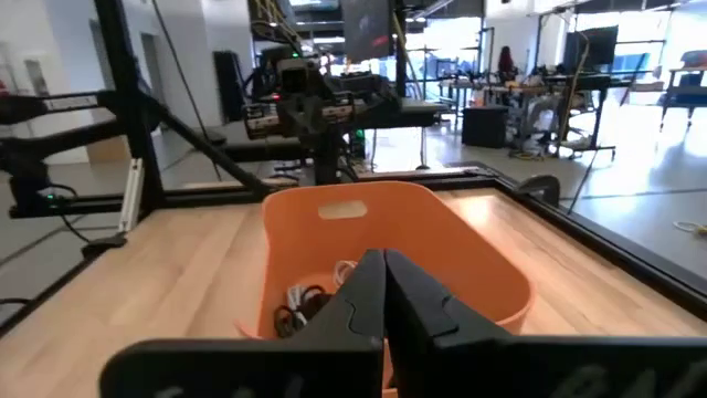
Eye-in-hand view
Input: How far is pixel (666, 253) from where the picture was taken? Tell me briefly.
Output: 87.2 inches.
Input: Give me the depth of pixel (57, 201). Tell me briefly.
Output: 29.2 inches from the camera.
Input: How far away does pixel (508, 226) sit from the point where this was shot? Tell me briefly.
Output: It's 23.3 inches away.
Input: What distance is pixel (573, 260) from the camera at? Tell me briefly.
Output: It's 19.0 inches away.
